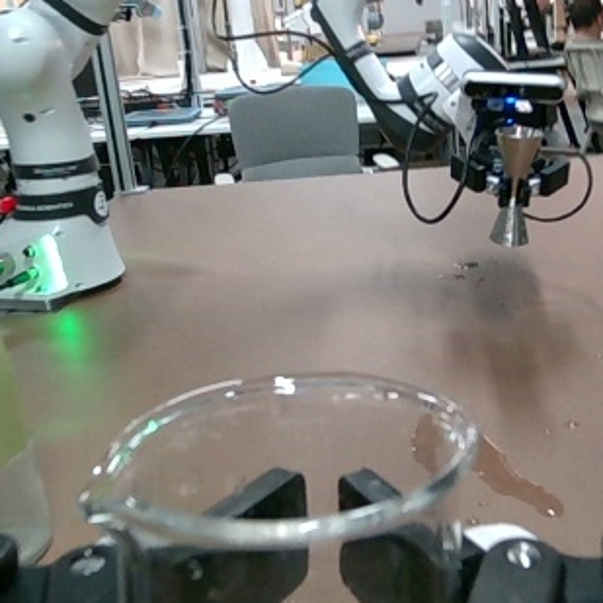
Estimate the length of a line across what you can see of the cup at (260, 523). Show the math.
Real span ≈ 5.2 cm
Endpoints: (96, 523), (461, 523)
Span in the image = 461 − 96 = 365 px
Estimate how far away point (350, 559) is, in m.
0.093
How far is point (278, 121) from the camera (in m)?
2.606
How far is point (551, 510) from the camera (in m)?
0.548
